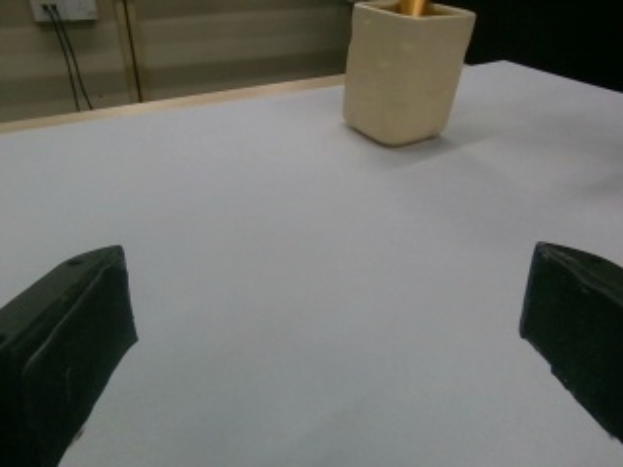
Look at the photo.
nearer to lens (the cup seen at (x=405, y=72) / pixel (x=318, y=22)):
cup seen at (x=405, y=72)
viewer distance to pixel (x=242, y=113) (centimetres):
43.7
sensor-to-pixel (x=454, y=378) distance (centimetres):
19.4
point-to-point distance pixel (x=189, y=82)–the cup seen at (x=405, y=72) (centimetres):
135.3
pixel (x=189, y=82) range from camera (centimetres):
151.8
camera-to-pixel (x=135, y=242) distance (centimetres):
25.4
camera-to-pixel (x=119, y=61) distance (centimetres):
133.0
